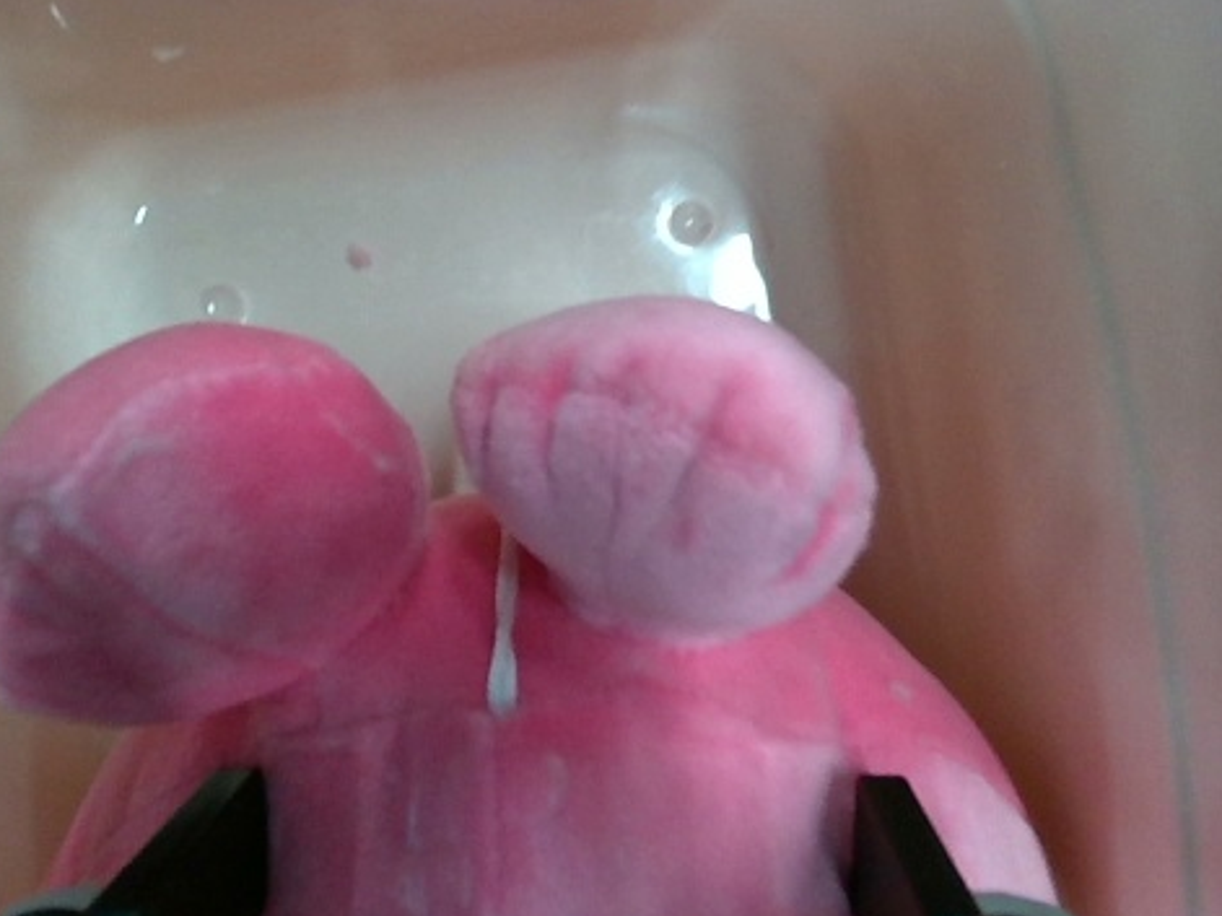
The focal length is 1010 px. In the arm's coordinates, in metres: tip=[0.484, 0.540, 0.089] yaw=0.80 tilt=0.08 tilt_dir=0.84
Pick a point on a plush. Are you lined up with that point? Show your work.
Plush: pixel (564, 709)
Spot straight below the gripper: (570, 800)
Gap right in the picture ~ 0.000 m
Gap up in the picture ~ 0.021 m
Picture right, in the arm's axes = (cos(yaw), sin(yaw)) = (cos(0.80), sin(0.80)) = (0.697, 0.717)
Picture up, in the arm's axes = (-sin(yaw), cos(yaw)) = (-0.717, 0.697)
Move = gap right * picture right + gap up * picture up = 0.000 * (0.697, 0.717) + 0.021 * (-0.717, 0.697) = (-0.015, 0.015) m
Goal = tip + move = (0.484, 0.540) + (-0.015, 0.015) = (0.469, 0.555) m
Length of the move = sqrt((-0.015)**2 + 0.015**2) = 0.021 m
Lined up (within 0.02 m)? 0.021 >= 0.02, so no
